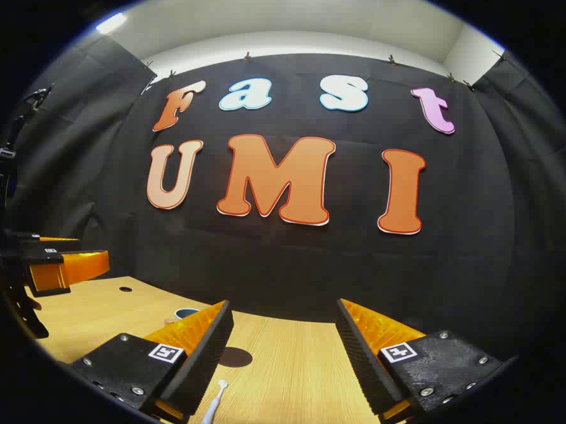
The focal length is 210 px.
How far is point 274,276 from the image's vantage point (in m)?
0.602

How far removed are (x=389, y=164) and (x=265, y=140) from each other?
1.321ft

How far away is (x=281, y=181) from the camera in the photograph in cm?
60.1

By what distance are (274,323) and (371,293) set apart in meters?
0.324

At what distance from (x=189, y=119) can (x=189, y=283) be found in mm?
747

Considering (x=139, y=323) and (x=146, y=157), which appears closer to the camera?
(x=139, y=323)

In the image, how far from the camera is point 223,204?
0.638m

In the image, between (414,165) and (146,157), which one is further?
(146,157)

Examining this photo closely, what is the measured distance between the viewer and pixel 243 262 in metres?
0.622

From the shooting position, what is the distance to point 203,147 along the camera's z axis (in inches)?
26.47

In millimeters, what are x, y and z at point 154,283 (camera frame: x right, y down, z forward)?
(-538, 335, 675)

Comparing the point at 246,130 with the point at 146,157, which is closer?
the point at 246,130

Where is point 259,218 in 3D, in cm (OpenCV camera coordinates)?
(-7.1, 2.3, 61.4)

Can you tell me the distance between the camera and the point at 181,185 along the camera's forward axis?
26.83 inches

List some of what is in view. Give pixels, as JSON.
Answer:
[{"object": "toothbrush", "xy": [213, 407]}]

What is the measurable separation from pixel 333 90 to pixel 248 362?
962mm

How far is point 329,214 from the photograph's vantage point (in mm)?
572

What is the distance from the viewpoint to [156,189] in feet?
2.326
